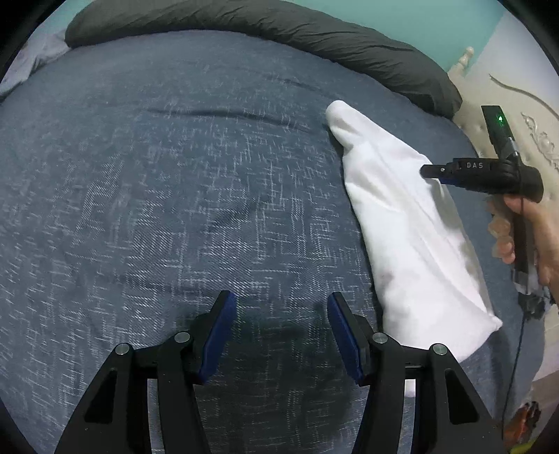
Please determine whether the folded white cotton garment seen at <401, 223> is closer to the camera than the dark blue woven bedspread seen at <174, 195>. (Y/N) N
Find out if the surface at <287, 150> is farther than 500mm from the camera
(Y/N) N
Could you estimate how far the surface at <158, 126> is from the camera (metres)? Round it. The surface at <158, 126> is at a depth of 0.17m.
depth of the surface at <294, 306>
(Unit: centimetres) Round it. From the lens, the surface at <294, 306> is about 16cm away.
